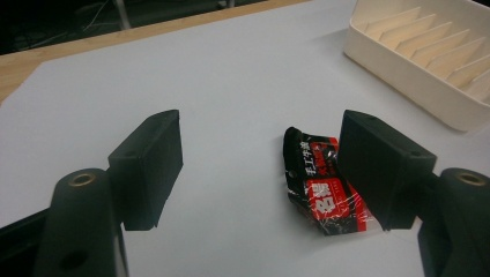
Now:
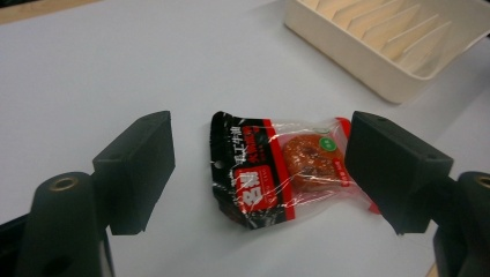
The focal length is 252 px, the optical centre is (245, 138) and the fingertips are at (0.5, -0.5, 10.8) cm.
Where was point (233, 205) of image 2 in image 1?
[308, 211]
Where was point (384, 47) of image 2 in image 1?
[450, 76]
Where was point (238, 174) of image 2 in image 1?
[310, 184]
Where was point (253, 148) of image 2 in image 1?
[322, 162]
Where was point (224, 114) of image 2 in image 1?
[295, 130]
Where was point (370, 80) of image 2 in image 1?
[433, 107]
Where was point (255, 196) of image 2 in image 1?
[328, 205]
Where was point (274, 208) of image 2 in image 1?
[347, 217]
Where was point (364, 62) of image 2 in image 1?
[428, 90]
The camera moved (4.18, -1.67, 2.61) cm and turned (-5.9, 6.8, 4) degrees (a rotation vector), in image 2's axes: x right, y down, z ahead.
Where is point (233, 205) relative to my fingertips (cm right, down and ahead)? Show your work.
Same point in image 1: (308, 211)
Lens distortion: small
With the camera's turn undone = (308, 211) rotated by (5.9, -6.8, -4) degrees = (280, 179)
Disparity in x = 280 − 233 = 47 px
Pixels from centre = 280 − 245 = 35 px
Depth = (focal length × move right − pixels from centre × move ahead) / disparity = (252 × 4.18 − 35 × 2.61) / 47 = (1053.36 − 91.35) / 47 = 962.01 / 47 = 20.5 cm
Right of the camera = (x − centre x) × depth / focal length = (233 − 245) × 20.5 / 252 = -1.0 cm
Down from the camera = (y − centre y) × depth / focal length = (205 − 138) × 20.5 / 252 = 5.5 cm
Offset = (right, down, depth) − fingertips = (-1.0, 5.5, 20.5) − (0.5, -0.5, 10.8) = (-1.5, 6.0, 9.7) cm
Between the fingers? no
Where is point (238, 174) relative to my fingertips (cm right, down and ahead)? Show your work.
Same point in image 1: (310, 184)
Lens distortion: small
With the camera's turn undone = (310, 184) rotated by (5.9, -6.8, -4) degrees = (280, 153)
Disparity in x = 280 − 238 = 42 px
Pixels from centre = 280 − 245 = 35 px
Depth = (focal length × move right − pixels from centre × move ahead) / disparity = (252 × 4.18 − 35 × 2.61) / 42 = (1053.36 − 91.35) / 42 = 962.01 / 42 = 22.9 cm
Right of the camera = (x − centre x) × depth / focal length = (238 − 245) × 22.9 / 252 = -0.6 cm
Down from the camera = (y − centre y) × depth / focal length = (174 − 138) × 22.9 / 252 = 3.3 cm
Offset = (right, down, depth) − fingertips = (-0.6, 3.3, 22.9) − (0.5, -0.5, 10.8) = (-1.1, 3.8, 12.1) cm
Between the fingers? no
